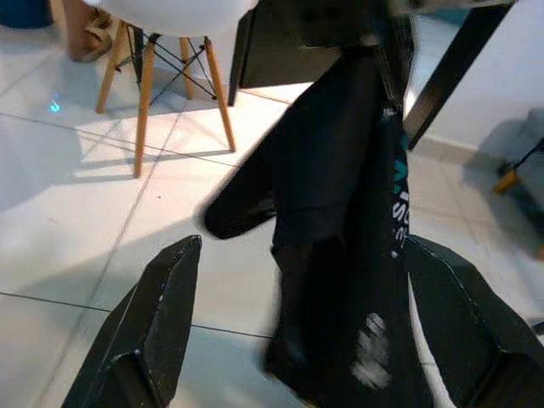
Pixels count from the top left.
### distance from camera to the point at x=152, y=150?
~1.063 m

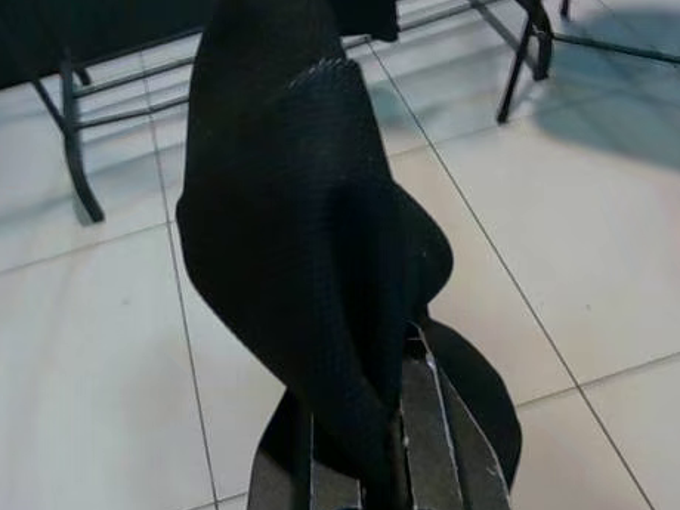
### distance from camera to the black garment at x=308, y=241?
~0.071 m

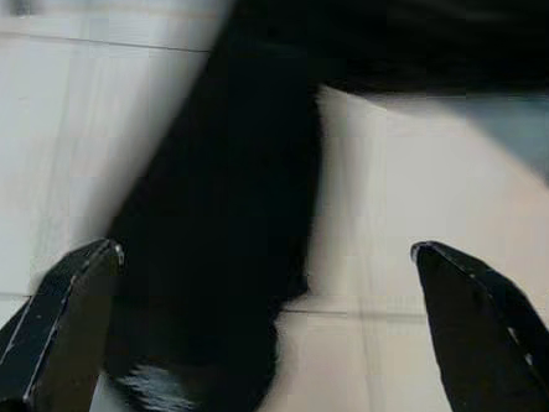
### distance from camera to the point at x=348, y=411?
~0.810 m

